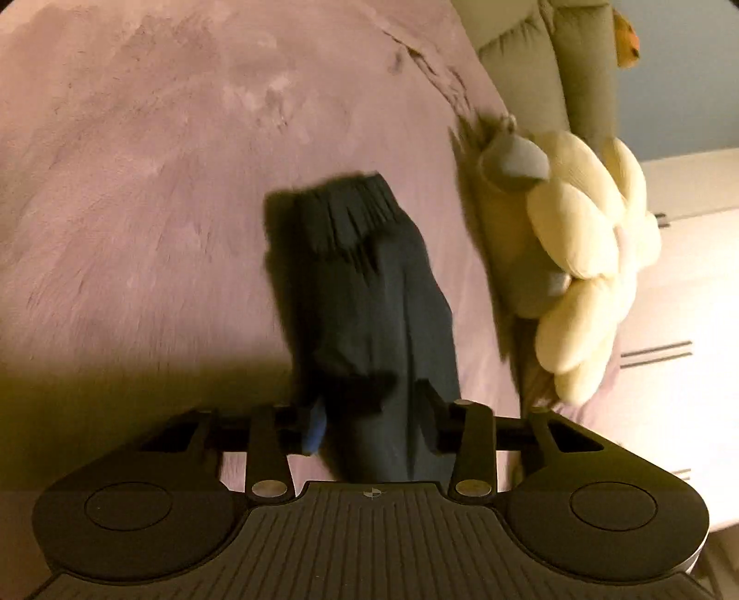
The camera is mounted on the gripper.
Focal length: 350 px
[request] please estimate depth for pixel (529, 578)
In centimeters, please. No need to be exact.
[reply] 4
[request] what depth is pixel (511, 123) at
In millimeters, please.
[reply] 515
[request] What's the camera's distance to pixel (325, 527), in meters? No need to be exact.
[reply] 0.05
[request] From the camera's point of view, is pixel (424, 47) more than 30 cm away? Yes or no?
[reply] yes
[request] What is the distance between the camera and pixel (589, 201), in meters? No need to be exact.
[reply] 0.39
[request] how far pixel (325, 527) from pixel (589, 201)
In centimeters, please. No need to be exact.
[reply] 49
